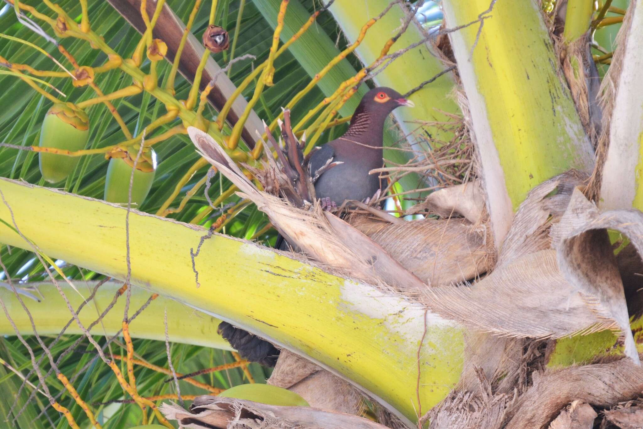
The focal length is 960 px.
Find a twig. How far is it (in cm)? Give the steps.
Position in the image: (170, 362)
Edges: (166, 306), (181, 406)
Size in pixels = √((181 − 166)² + (406 − 306)²) = 101 px
Real size ≈ 10.8 cm
Distance from the camera = focal length × real size / size in pixels = 960 × 10.8 / 101 = 102.7 cm
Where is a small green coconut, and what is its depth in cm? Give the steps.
Position in the image: (265, 395)
Edges: (218, 393), (307, 403)
Size in pixels = √((307 − 218)² + (403 − 393)²) = 90 px
Real size ≈ 9.3 cm
Distance from the camera = focal length × real size / size in pixels = 960 × 9.3 / 90 = 99.2 cm
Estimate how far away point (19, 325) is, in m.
1.301
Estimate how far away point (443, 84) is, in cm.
136.3
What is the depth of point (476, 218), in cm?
112.9
